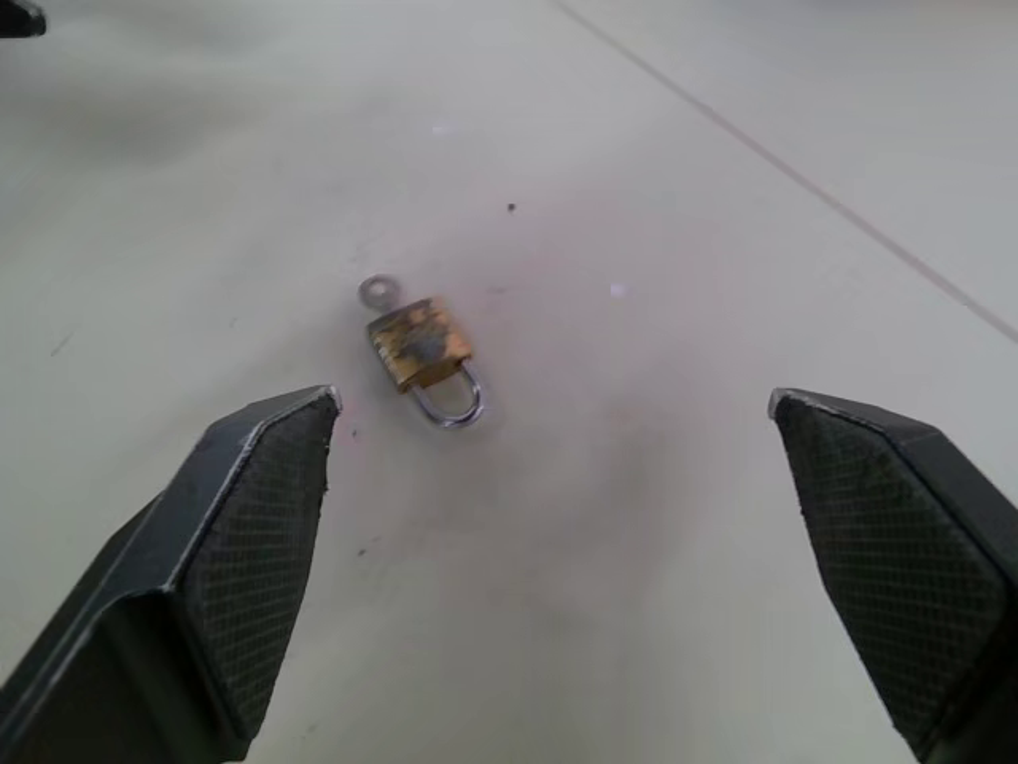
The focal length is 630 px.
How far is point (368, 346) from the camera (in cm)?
19.6
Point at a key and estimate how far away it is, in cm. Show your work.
Pixel: (377, 290)
Edge pixels: (358, 293), (400, 293)
Apparent size = 400 - 358 = 42 px
True size ≈ 1.4 cm
Depth = focal length × true size / apparent size = 630 × 1.4 / 42 = 21.0 cm
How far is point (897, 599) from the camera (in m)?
0.07
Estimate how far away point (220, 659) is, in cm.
6.2
